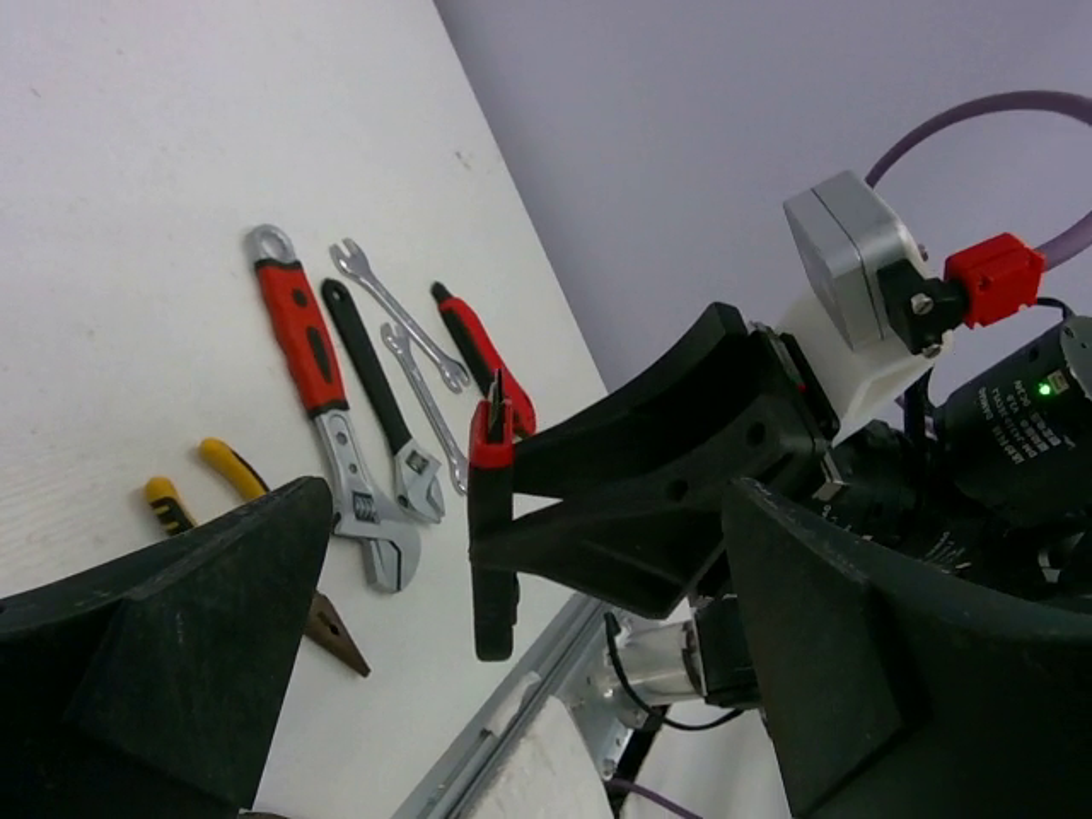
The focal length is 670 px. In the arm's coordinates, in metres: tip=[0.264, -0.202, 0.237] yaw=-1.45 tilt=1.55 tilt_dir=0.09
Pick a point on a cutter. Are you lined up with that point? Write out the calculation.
Cutter: at (493, 615)
Going straight down, the gripper lands at: (48, 678)
Offset right in the picture ≈ 0.087 m
Offset up in the picture ≈ 0.017 m
Picture right, in the arm's axes = (cos(yaw), sin(yaw)) = (cos(-1.45), sin(-1.45)) = (0.121, -0.993)
Picture up, in the arm's axes = (-sin(yaw), cos(yaw)) = (0.993, 0.121)
Move = offset right * picture right + offset up * picture up = 0.087 * (0.121, -0.993) + 0.017 * (0.993, 0.121) = (0.027, -0.084) m
New position = tip + move = (0.264, -0.202) + (0.027, -0.084) = (0.291, -0.286) m
Length of the move = sqrt(0.027^2 + (-0.084)^2) = 0.088 m
Lined up (within 0.02 m)? 0.088 >= 0.02, so no
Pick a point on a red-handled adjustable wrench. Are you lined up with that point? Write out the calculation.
Red-handled adjustable wrench: at (316, 367)
Going straight down, the gripper lands at: (48, 678)
Offset right in the picture ≈ 0.065 m
Offset up in the picture ≈ 0.204 m
Picture right, in the arm's axes = (cos(yaw), sin(yaw)) = (cos(-1.45), sin(-1.45)) = (0.121, -0.993)
Picture up, in the arm's axes = (-sin(yaw), cos(yaw)) = (0.993, 0.121)
Move = offset right * picture right + offset up * picture up = 0.065 * (0.121, -0.993) + 0.204 * (0.993, 0.121) = (0.210, -0.040) m
New position = tip + move = (0.264, -0.202) + (0.210, -0.040) = (0.474, -0.242) m
Length of the move = sqrt(0.210^2 + (-0.040)^2) = 0.214 m
Lined up (within 0.02 m)? 0.214 >= 0.02, so no
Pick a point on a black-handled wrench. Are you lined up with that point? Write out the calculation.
Black-handled wrench: at (379, 410)
Going straight down, the gripper lands at: (48, 678)
Offset right in the picture ≈ 0.127 m
Offset up in the picture ≈ 0.212 m
Picture right, in the arm's axes = (cos(yaw), sin(yaw)) = (cos(-1.45), sin(-1.45)) = (0.121, -0.993)
Picture up, in the arm's axes = (-sin(yaw), cos(yaw)) = (0.993, 0.121)
Move = offset right * picture right + offset up * picture up = 0.127 * (0.121, -0.993) + 0.212 * (0.993, 0.121) = (0.226, -0.100) m
New position = tip + move = (0.264, -0.202) + (0.226, -0.100) = (0.490, -0.302) m
Length of the move = sqrt(0.226^2 + (-0.100)^2) = 0.247 m
Lined up (within 0.02 m)? 0.247 >= 0.02, so no
